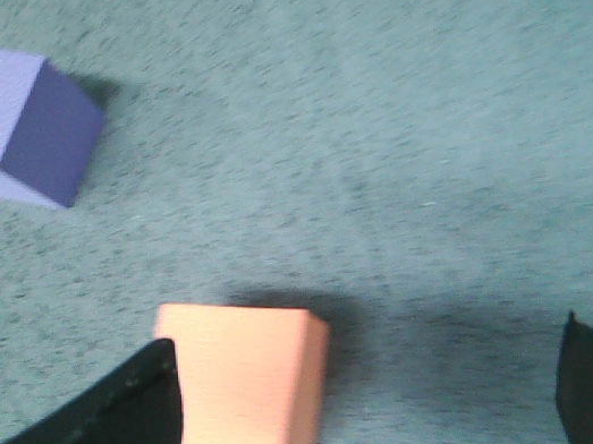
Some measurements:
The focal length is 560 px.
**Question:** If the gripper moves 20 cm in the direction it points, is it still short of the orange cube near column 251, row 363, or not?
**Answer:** no

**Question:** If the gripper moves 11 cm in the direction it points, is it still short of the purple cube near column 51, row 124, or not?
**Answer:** yes

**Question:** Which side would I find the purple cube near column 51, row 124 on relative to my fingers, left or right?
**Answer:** left

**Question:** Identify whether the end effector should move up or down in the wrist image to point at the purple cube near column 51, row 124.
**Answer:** up

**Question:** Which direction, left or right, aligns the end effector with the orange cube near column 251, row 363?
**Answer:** left

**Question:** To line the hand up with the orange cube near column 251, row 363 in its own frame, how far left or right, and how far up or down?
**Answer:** left by 4.6 cm; down by 6.0 cm

